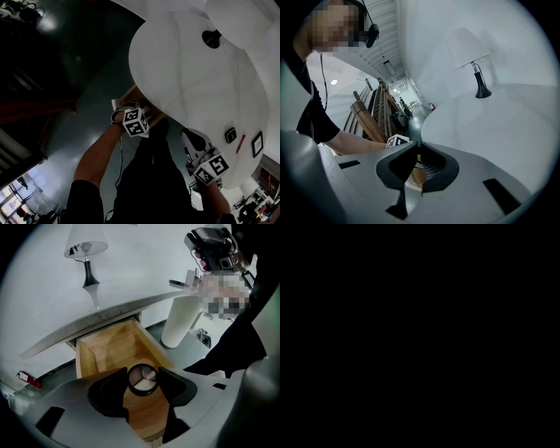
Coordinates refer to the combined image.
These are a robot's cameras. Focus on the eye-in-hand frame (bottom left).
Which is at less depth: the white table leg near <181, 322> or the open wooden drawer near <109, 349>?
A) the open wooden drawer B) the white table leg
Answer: A)
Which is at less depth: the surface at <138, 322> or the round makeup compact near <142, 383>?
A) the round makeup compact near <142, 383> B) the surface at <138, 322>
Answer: A)
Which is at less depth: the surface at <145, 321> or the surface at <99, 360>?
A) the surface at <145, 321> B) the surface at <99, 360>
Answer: B)
